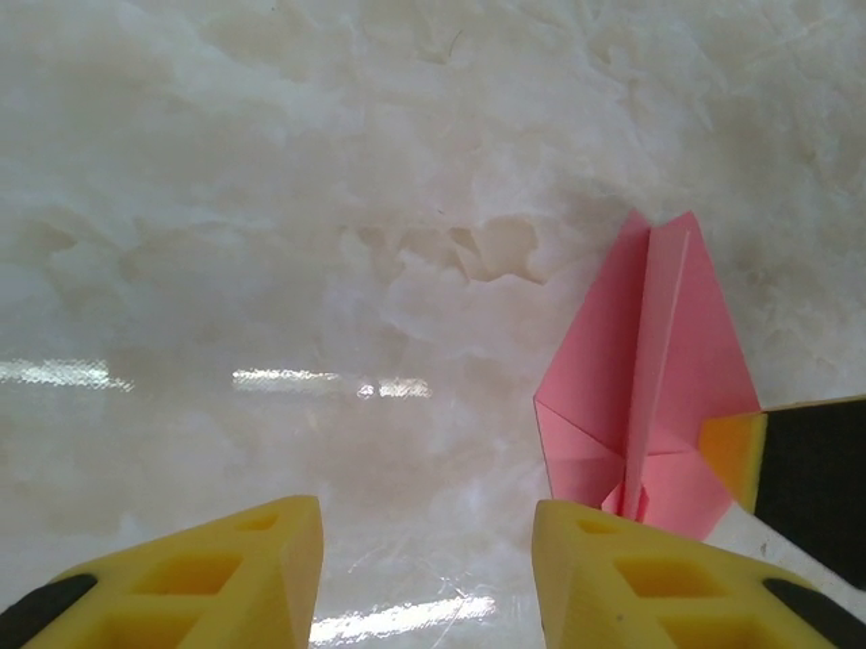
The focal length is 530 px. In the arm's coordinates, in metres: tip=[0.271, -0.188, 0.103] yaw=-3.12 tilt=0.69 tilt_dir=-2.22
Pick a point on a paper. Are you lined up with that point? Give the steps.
Paper: pixel (647, 364)
Going straight down, the gripper lands at: (299, 449)
Offset right in the image ≈ 0.149 m
Offset up in the image ≈ 0.029 m
Image right, in the arm's axes = (cos(yaw), sin(yaw)) = (cos(-3.12), sin(-3.12)) = (-1.000, -0.022)
Image up, in the arm's axes = (-sin(yaw), cos(yaw)) = (0.022, -1.000)
Move = offset right * image right + offset up * image up = 0.149 * (-1.000, -0.022) + 0.029 * (0.022, -1.000) = (-0.148, -0.032) m
Target = tip + move = (0.271, -0.188) + (-0.148, -0.032) = (0.123, -0.220) m
Distance to move = sqrt((-0.148)^2 + (-0.032)^2) = 0.151 m
Lined up (within 0.02 m)? 0.151 >= 0.02, so no
